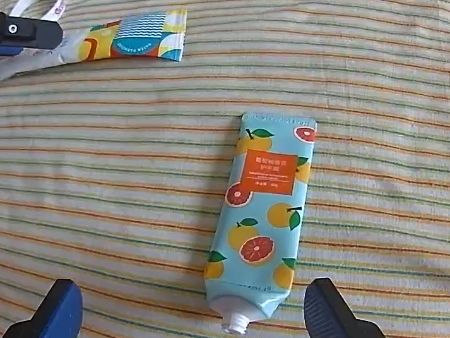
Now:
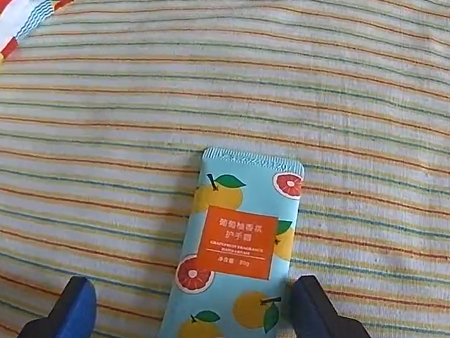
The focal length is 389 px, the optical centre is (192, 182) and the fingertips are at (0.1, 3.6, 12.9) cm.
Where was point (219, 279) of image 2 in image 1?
[256, 196]
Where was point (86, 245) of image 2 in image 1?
[158, 185]
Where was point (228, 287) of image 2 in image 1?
[263, 201]
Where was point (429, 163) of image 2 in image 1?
[415, 117]
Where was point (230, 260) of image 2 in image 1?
[264, 183]
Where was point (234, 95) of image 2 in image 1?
[264, 76]
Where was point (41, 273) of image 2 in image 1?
[123, 208]
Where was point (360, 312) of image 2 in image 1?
[364, 221]
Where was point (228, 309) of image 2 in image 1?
[263, 216]
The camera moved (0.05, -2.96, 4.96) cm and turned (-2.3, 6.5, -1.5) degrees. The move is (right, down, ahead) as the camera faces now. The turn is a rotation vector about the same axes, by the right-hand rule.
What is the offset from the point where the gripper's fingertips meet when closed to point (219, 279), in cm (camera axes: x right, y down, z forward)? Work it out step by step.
In image 1: (256, 196)
Lens distortion: small
Corrected for the turn = (256, 196) rotated by (2.3, -6.5, 1.5) degrees = (211, 181)
Disparity in y = 181 - 279 = -98 px
Pixels from centre = 181 - 182 = -1 px
Depth = (focal length * move down - pixels from centre * move ahead) / disparity = (389 * (-2.96) - (-1) * 4.96) / (-98) = (-1151.44 - (-4.96)) / (-98) = -1146.48 / (-98) = 11.7 cm
Right of the camera = (x - centre x) * depth / focal length = (219 - 192) * 11.7 / 389 = 0.8 cm
Down from the camera = (y - centre y) * depth / focal length = (279 - 182) * 11.7 / 389 = 2.9 cm
From the fingertips = (right, down, depth) - fingertips = (0.8, 2.9, 11.7) - (0.1, 3.6, 12.9) = (0.7, -0.7, -1.2) cm
Would the fingertips close on that exact spot? yes
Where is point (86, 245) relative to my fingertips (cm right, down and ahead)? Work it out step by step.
In image 1: (158, 185)
Lens distortion: small
Corrected for the turn = (158, 185) rotated by (2.3, -6.5, 1.5) degrees = (113, 168)
Disparity in y = 168 - 245 = -77 px
Pixels from centre = 168 - 182 = -14 px
Depth = (focal length * move down - pixels from centre * move ahead) / disparity = (389 * (-2.96) - (-14) * 4.96) / (-77) = (-1151.44 - (-69.44)) / (-77) = -1082 / (-77) = 14.1 cm
Right of the camera: about -3.9 cm
Down from the camera: about 2.4 cm
From the fingertips = (right, down, depth) - fingertips = (-3.9, 2.4, 14.1) - (0.1, 3.6, 12.9) = (-4.0, -1.2, 1.2) cm
Would the fingertips close on that exact spot? maybe
